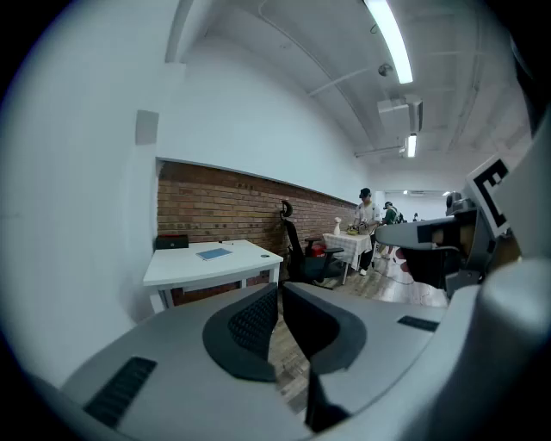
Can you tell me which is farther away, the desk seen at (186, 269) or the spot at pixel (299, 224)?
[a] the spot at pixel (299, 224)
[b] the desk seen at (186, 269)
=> a
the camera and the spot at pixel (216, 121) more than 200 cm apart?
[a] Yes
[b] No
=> b
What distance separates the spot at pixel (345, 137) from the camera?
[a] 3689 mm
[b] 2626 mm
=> b
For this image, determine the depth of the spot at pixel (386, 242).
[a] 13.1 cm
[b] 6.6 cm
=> a
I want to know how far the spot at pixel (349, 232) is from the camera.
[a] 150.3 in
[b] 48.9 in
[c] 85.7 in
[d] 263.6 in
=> c
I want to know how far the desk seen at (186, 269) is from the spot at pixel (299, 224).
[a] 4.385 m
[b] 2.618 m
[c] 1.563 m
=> c
